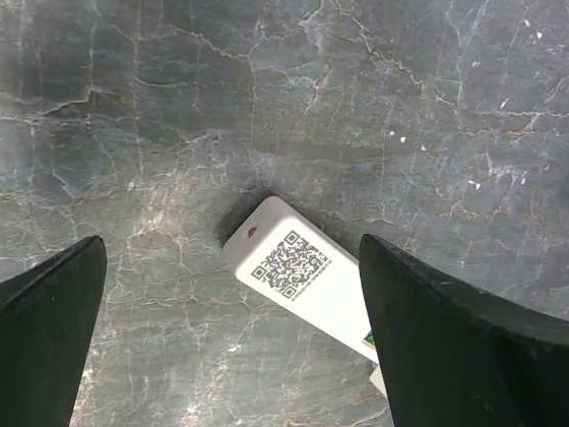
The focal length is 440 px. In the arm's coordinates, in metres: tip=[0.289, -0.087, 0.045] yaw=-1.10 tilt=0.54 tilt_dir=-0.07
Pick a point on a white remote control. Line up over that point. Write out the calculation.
White remote control: pixel (288, 261)
Spot straight below the gripper: (204, 201)
Error right in the image: about 0.030 m
Error up in the image: about -0.022 m
Image right, in the arm's axes = (cos(yaw), sin(yaw)) = (cos(-1.10), sin(-1.10)) = (0.454, -0.891)
Image up, in the arm's axes = (-sin(yaw), cos(yaw)) = (0.891, 0.454)
Move = error right * image right + error up * image up = 0.030 * (0.454, -0.891) + (-0.022) * (0.891, 0.454) = (-0.006, -0.037) m
Target = tip + move = (0.289, -0.087) + (-0.006, -0.037) = (0.283, -0.124) m
Length of the move = sqrt((-0.006)^2 + (-0.037)^2) = 0.037 m
Already lined up (within 0.02 m)? 0.037 >= 0.02, so no
